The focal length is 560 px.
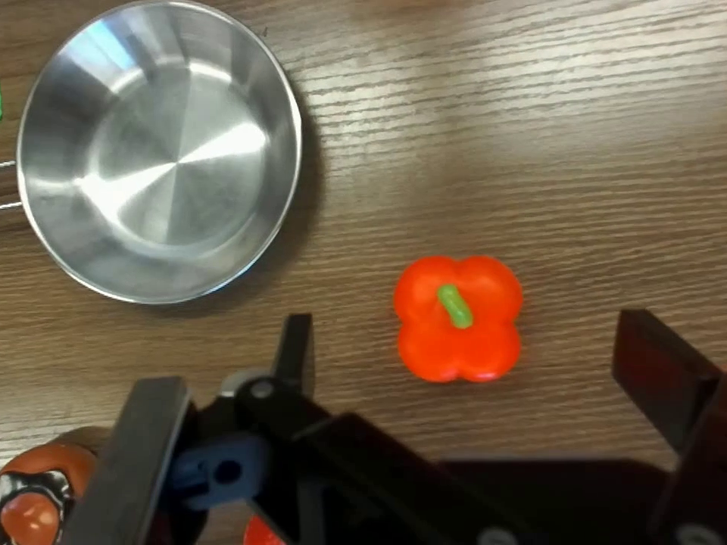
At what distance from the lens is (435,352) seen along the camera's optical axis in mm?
200

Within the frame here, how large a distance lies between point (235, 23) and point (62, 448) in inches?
8.38

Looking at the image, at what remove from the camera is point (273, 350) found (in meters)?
0.27

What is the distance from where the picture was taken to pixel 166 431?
10.0cm

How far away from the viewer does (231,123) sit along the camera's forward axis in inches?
10.48

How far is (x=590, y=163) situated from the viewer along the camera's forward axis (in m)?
0.24

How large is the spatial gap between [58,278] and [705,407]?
282 mm

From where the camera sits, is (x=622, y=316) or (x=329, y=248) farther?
(x=329, y=248)

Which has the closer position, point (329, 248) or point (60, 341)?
point (329, 248)

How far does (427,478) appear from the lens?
82mm

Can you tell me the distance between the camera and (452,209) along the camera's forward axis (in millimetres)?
252

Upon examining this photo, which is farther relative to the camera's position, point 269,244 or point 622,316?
point 269,244

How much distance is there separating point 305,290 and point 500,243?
0.304ft

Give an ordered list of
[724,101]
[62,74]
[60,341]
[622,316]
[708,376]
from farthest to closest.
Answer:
[60,341] → [62,74] → [724,101] → [622,316] → [708,376]

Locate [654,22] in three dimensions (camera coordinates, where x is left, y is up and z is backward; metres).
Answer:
(-0.125, 0.108, -0.238)

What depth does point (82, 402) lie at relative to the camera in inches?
11.04

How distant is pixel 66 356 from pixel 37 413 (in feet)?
0.11

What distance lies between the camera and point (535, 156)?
24.6cm

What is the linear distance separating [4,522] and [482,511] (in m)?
0.27

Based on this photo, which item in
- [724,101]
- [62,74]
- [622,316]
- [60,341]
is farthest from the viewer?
[60,341]

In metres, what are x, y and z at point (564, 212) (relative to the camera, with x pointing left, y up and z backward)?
(-0.088, 0.027, -0.244)

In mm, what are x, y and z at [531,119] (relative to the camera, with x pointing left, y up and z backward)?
(-75, 68, -247)

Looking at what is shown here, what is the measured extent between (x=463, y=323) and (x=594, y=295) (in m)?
0.08
